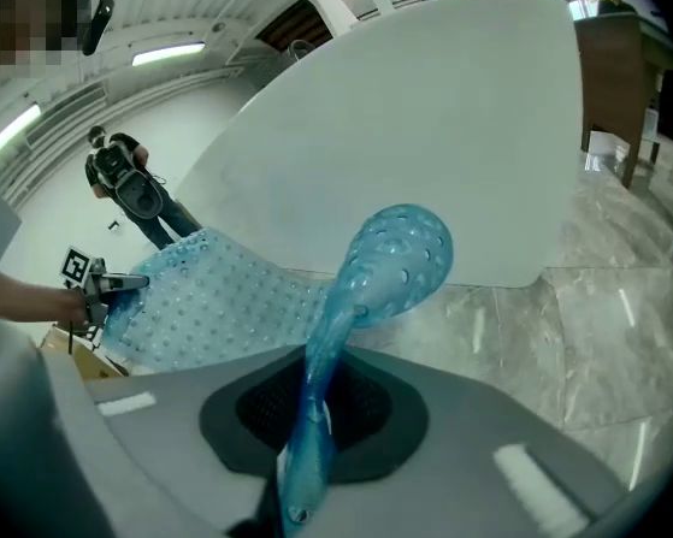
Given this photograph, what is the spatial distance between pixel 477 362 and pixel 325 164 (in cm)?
53.4

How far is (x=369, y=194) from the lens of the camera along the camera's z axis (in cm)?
36.7

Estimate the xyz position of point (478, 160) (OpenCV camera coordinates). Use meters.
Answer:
(0.235, -0.170, 0.229)

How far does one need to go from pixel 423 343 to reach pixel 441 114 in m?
0.451

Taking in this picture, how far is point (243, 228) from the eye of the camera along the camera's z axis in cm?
68.7

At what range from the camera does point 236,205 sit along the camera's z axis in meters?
0.579

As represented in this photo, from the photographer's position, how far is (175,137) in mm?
2153

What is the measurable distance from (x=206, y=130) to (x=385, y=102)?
175.54 inches

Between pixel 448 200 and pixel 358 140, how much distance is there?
7.96 inches

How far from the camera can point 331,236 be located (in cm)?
52.1

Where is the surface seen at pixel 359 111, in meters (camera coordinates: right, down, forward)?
(0.042, -0.257, 0.239)

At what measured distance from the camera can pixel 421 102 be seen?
198 millimetres

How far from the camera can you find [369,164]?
31.3cm

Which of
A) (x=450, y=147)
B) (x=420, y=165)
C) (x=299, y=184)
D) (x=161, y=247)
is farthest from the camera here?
(x=161, y=247)

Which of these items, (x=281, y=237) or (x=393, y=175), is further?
(x=281, y=237)

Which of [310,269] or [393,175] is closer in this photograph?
[393,175]

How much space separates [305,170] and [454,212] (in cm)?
32.8

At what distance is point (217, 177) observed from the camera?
0.493 m

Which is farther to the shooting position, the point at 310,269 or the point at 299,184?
the point at 310,269

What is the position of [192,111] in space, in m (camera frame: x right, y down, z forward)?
(-2.867, -3.162, 2.241)

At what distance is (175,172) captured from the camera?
233.2 centimetres

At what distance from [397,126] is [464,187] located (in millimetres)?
156

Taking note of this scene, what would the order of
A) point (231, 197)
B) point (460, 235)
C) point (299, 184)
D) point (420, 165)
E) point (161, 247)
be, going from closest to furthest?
point (420, 165) < point (460, 235) < point (299, 184) < point (231, 197) < point (161, 247)
